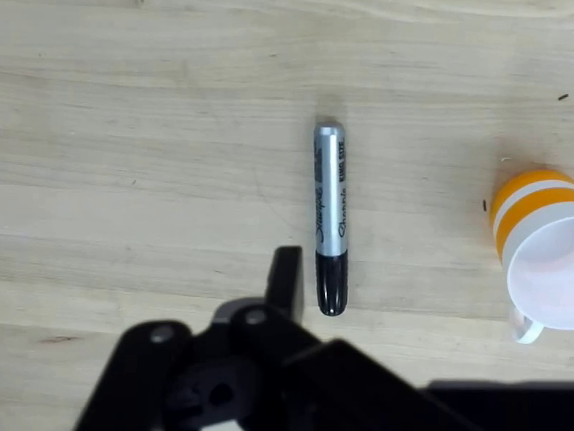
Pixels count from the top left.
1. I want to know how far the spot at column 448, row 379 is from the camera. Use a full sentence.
In this image, the depth of the spot at column 448, row 379 is roughly 419 mm.
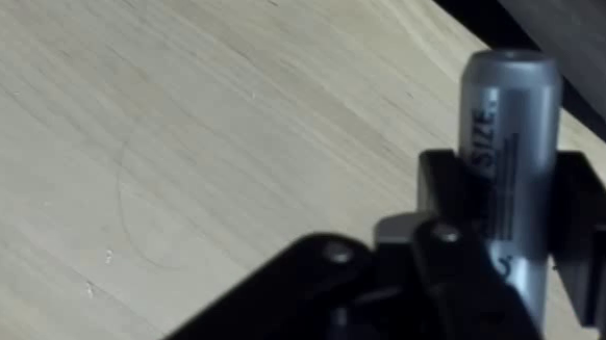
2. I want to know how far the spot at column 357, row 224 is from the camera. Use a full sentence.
In this image, the depth of the spot at column 357, row 224 is roughly 352 mm.
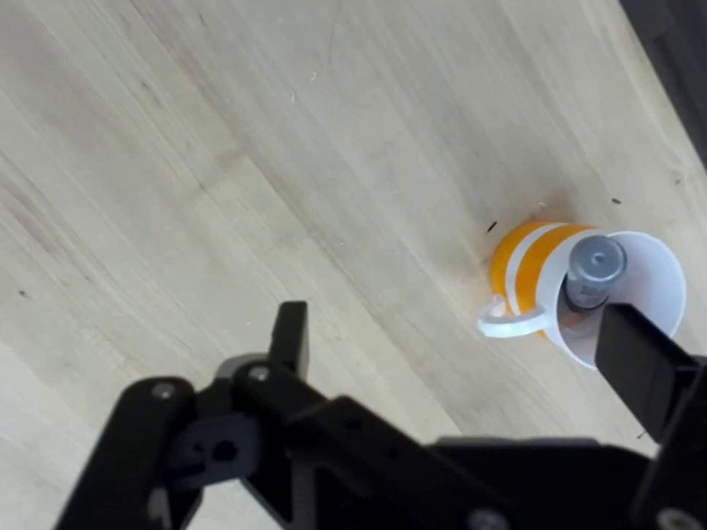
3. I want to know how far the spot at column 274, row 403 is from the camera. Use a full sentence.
In this image, the depth of the spot at column 274, row 403 is roughly 105 mm.
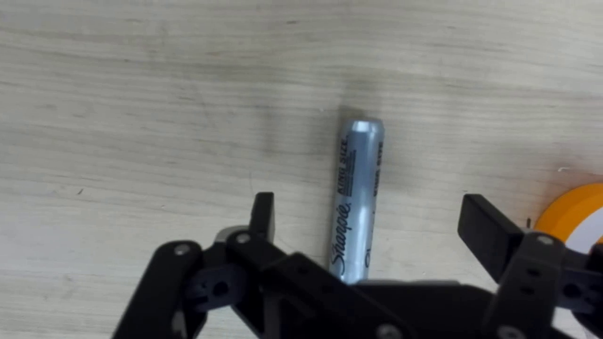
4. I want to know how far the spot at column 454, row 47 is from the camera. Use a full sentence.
In this image, the depth of the spot at column 454, row 47 is roughly 168 mm.
